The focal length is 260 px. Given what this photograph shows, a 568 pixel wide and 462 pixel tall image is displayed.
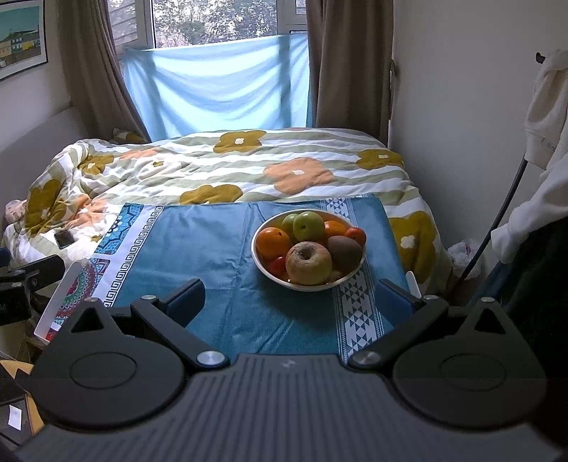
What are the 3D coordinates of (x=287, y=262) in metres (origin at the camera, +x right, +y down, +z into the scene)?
(-0.001, 0.068, 0.408)

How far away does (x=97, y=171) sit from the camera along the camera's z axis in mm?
1142

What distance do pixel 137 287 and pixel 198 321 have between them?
0.150 metres

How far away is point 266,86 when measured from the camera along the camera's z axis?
162.1cm

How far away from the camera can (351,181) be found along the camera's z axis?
105.1 cm

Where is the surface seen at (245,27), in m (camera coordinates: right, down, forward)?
(-0.274, -1.238, 1.381)

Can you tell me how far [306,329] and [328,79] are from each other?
1481 millimetres

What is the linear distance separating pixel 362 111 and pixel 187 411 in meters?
1.765

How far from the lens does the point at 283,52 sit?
58.50 inches

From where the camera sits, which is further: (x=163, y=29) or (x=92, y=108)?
(x=92, y=108)

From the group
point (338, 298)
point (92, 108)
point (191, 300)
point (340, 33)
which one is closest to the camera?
point (191, 300)

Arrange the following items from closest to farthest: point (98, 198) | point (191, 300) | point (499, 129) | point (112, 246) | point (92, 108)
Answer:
point (191, 300) < point (112, 246) < point (499, 129) < point (98, 198) < point (92, 108)

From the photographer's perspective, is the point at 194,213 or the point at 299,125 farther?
the point at 299,125

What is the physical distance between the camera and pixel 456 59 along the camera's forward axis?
0.750 m

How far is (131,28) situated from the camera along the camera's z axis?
1.248 m

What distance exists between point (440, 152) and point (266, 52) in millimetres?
1223

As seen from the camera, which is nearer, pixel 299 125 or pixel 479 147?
pixel 479 147

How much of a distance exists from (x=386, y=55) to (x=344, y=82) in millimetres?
322

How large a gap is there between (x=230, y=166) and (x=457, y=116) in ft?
3.336

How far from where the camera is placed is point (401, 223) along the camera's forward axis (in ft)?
2.661

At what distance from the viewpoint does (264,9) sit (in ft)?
4.316

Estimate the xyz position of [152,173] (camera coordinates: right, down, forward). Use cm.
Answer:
(-66.1, -22.1, 116.8)

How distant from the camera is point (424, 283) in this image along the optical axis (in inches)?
28.50
